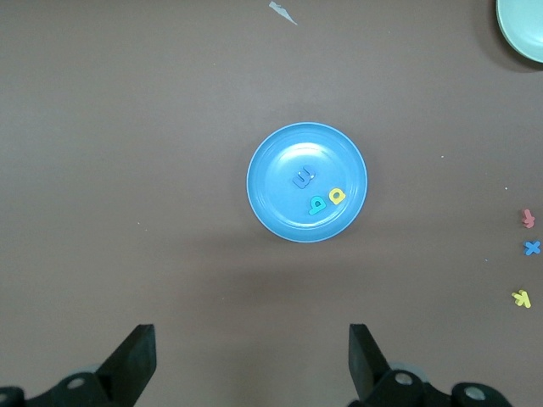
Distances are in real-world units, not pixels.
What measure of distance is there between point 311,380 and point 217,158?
1.462 feet

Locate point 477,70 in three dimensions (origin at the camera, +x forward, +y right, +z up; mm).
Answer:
(532, 331, 223)

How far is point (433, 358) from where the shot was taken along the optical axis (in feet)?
1.984

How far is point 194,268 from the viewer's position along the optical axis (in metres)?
0.591

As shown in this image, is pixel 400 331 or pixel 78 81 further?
pixel 400 331

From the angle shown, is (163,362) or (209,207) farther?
(163,362)

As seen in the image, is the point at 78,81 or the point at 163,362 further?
the point at 163,362

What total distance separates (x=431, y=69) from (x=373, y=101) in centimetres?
10.5

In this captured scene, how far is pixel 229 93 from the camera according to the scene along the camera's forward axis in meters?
0.546

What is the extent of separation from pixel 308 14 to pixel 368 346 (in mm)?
540

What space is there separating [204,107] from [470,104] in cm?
44.3

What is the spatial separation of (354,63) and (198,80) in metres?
0.257

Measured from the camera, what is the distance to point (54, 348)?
2.038 feet

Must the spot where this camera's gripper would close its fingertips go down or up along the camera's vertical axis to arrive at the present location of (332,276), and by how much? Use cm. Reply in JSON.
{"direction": "down", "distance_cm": 6.2}

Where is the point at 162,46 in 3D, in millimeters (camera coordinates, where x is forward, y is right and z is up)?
(538, -184, 265)

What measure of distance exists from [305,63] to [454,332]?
1.794 ft

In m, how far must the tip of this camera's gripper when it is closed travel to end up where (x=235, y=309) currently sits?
0.457

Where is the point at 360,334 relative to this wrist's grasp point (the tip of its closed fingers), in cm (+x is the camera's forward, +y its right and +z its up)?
(-2.8, 4.6, 0.9)

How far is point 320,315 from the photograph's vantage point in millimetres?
598

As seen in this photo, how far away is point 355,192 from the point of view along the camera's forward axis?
0.547 m

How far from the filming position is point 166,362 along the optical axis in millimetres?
620

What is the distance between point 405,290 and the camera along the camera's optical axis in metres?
0.587

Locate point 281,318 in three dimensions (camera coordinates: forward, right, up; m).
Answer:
(0.601, 0.013, -0.204)

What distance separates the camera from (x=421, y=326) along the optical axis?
1.957 ft

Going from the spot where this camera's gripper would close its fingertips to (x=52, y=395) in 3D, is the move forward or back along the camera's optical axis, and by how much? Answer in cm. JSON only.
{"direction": "back", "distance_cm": 6.4}
